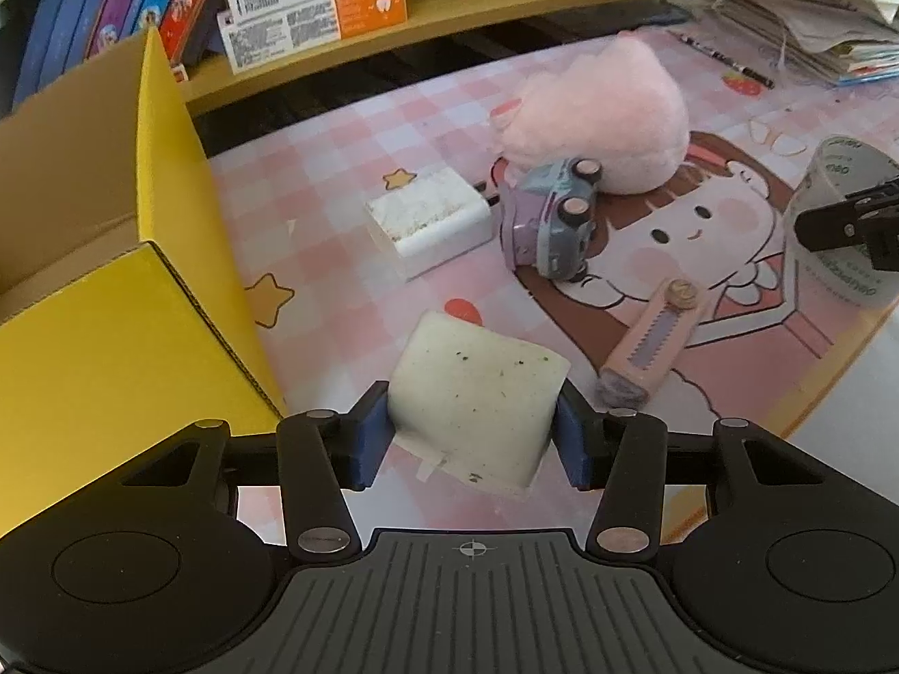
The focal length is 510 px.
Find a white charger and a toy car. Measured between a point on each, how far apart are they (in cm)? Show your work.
White charger: pixel (429, 222), depth ≈ 23.5 cm
Toy car: pixel (553, 220), depth ≈ 21.5 cm
Offset across the image ≈ 5.4 cm
Depth offset = 23.5 - 21.5 = 2.0 cm
Total distance = √(offset across the image² + depth offset²) = √(5.4² + 2.0²) = 5.8 cm
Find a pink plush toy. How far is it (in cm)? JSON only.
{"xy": [603, 116], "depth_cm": 23.7}
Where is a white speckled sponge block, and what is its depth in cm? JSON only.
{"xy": [477, 403], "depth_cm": 13.7}
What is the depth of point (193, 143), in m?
0.255
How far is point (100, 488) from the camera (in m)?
0.061
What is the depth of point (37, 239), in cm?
24.9
